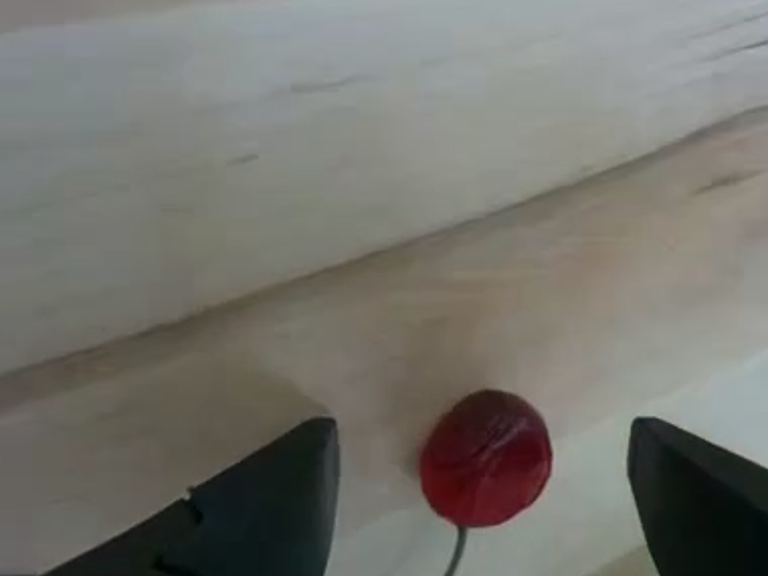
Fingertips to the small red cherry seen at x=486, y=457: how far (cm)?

About 0.3 cm

